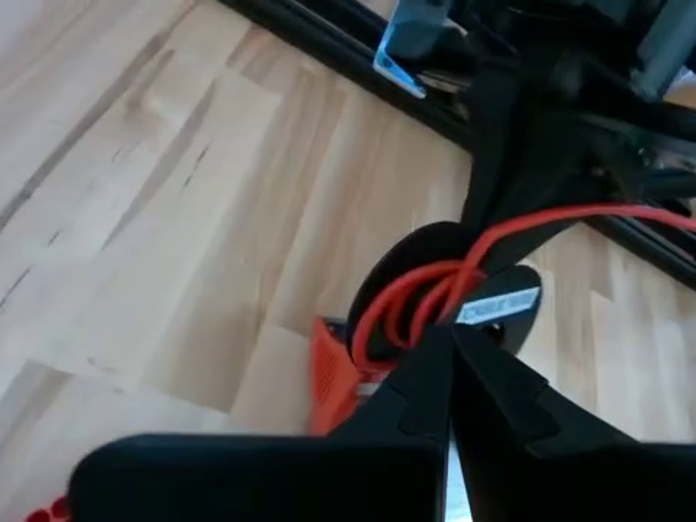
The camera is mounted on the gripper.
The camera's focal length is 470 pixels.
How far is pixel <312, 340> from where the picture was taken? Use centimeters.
26.4 cm.
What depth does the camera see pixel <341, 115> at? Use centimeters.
36.2 cm.
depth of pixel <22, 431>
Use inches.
7.8 in.
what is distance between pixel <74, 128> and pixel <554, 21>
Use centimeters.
24.4 cm.
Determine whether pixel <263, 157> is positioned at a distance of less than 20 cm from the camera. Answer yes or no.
No.
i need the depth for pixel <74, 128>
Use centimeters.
26.7 cm.
